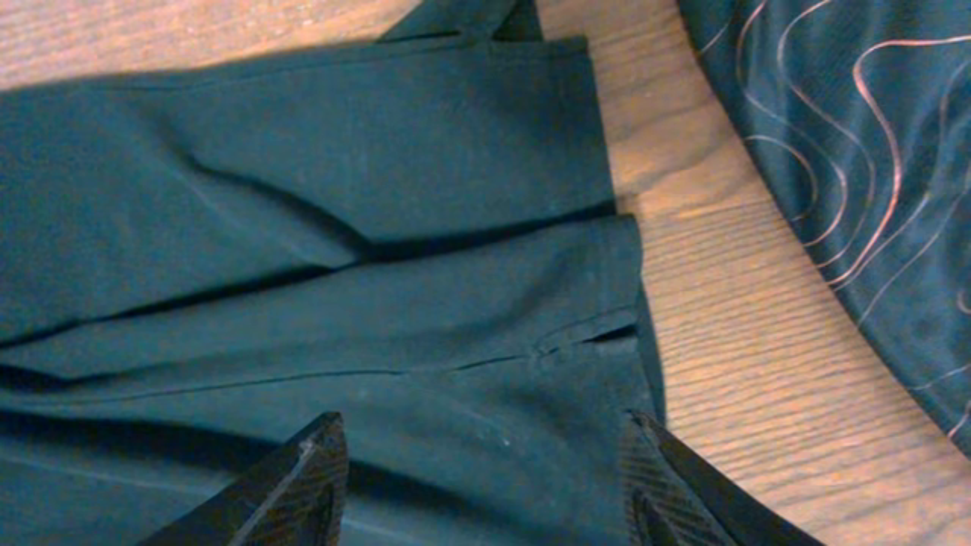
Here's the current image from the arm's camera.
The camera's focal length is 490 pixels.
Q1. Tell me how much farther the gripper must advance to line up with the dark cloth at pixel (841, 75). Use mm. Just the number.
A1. 136

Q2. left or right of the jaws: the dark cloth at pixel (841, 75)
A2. right

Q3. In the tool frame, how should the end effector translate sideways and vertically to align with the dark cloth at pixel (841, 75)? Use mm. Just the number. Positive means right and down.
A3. [141, -62]

